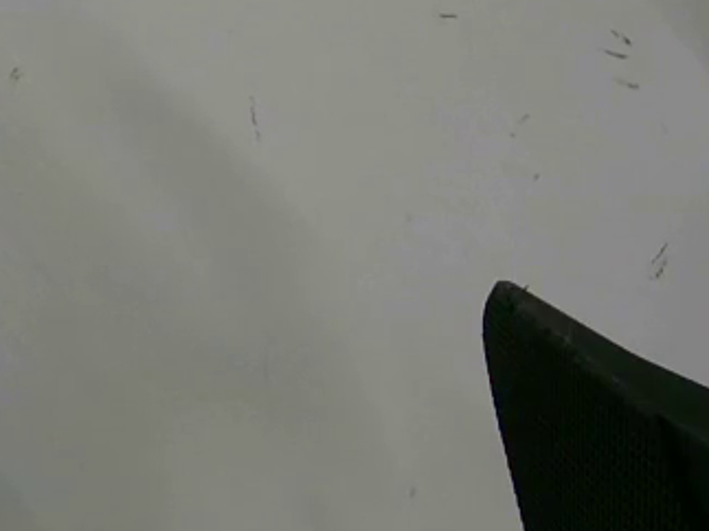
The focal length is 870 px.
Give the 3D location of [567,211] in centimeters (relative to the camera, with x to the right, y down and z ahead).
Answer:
(7.1, -1.9, 29.7)

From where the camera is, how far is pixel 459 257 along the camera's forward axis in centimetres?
27.0

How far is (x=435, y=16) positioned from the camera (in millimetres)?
299

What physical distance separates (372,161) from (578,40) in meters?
0.11

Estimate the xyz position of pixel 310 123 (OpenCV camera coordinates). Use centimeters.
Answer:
(-1.4, -4.3, 26.0)

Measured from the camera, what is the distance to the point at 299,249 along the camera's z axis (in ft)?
0.80

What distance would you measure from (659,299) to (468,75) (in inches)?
3.90

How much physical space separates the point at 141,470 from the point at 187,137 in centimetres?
9.1

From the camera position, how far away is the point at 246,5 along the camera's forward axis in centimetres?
26.3

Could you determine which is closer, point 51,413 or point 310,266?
point 51,413

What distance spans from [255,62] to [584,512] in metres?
0.18

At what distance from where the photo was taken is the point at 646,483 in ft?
0.30

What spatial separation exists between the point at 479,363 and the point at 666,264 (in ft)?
0.30

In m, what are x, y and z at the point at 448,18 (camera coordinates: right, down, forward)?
(0.033, -0.087, 0.302)

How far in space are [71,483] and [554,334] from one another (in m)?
0.13

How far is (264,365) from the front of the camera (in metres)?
0.23

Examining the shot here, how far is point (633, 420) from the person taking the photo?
3.70 inches

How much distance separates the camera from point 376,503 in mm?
232

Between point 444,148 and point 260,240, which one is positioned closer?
point 260,240

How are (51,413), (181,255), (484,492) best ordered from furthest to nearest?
(484,492), (181,255), (51,413)

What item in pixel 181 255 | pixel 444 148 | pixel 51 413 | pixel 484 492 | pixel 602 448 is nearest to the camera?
pixel 602 448

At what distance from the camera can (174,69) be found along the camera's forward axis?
244 millimetres
